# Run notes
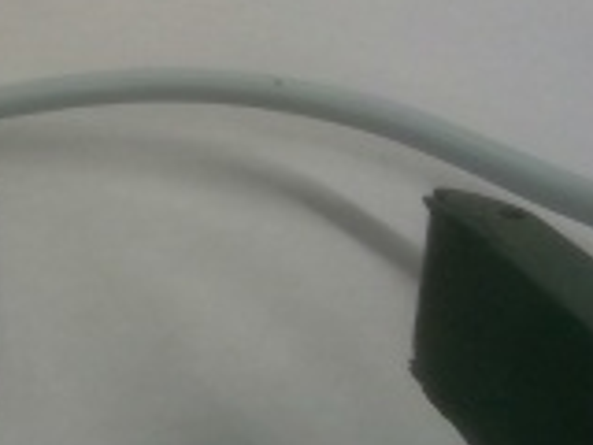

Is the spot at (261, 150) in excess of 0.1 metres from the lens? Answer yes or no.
yes
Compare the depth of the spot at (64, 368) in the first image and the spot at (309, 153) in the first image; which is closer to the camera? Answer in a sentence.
In the comparison between the spot at (64, 368) in the first image and the spot at (309, 153) in the first image, the closer to the camera is the spot at (64, 368) in the first image.
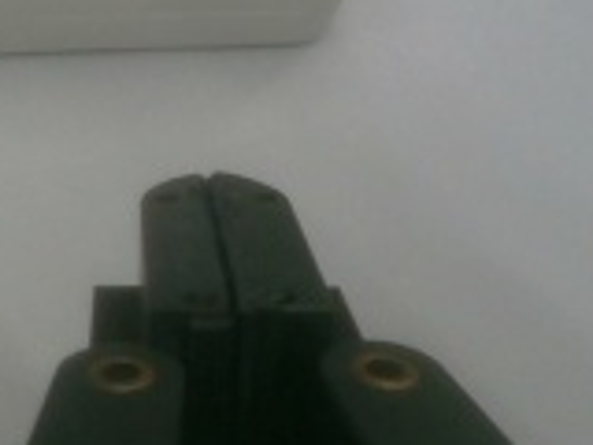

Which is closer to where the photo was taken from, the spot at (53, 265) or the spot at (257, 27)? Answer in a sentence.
Between the spot at (53, 265) and the spot at (257, 27), the one that comes first in depth is the spot at (53, 265).
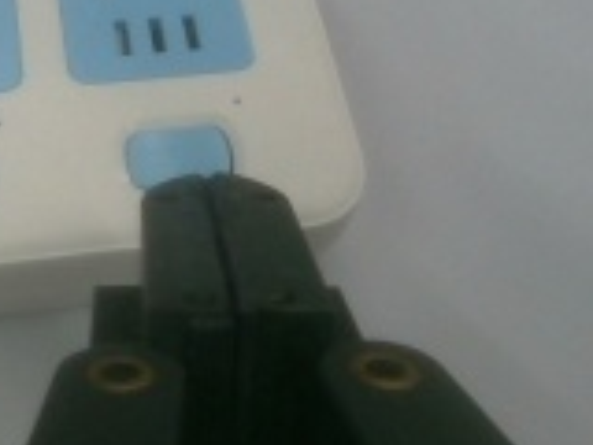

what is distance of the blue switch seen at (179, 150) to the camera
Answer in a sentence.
Seen from the camera, the blue switch seen at (179, 150) lies at a depth of 0.138 metres.
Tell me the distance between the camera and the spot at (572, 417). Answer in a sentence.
The depth of the spot at (572, 417) is 0.169 metres.
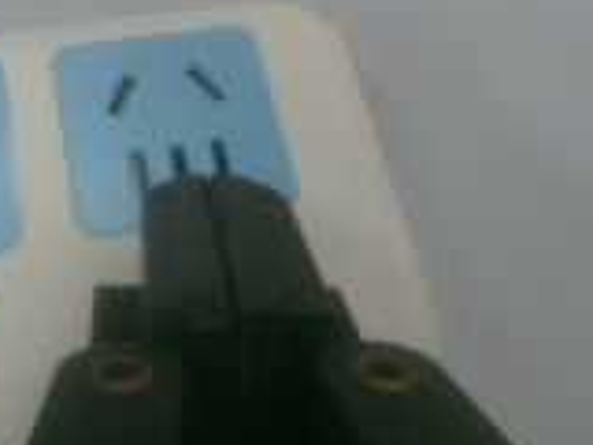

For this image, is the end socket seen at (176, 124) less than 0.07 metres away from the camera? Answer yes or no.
no
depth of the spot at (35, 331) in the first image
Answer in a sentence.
The estimated depth of the spot at (35, 331) in the first image from the camera is 0.149 metres.
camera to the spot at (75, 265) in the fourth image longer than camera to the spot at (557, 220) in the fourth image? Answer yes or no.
no
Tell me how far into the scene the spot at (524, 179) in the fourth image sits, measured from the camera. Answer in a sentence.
The camera sees the spot at (524, 179) in the fourth image at a depth of 0.173 metres.
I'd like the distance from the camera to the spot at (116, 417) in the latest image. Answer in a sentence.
The image puts the spot at (116, 417) in the latest image at a depth of 0.065 metres.
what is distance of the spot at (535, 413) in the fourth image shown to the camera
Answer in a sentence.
The z-distance from the camera to the spot at (535, 413) in the fourth image shown is 0.155 metres.
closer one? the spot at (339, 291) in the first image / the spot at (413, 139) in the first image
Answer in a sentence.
Comparing the spot at (339, 291) in the first image and the spot at (413, 139) in the first image, the smaller distance from the camera belongs to the spot at (339, 291) in the first image.
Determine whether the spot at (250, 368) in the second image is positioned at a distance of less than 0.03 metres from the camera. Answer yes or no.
no
